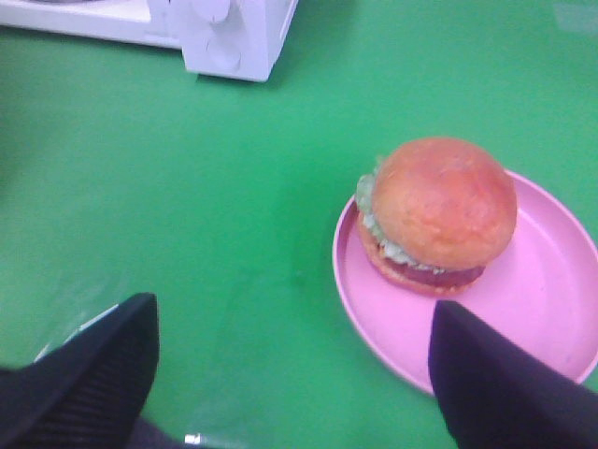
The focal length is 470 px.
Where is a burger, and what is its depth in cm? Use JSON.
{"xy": [436, 205], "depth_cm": 29.7}
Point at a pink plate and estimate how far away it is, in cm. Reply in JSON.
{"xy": [536, 294], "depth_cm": 35.7}
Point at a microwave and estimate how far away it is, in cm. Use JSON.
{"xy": [225, 37], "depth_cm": 45.9}
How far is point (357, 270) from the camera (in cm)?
36.9
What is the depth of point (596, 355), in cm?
31.3
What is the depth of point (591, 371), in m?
0.333
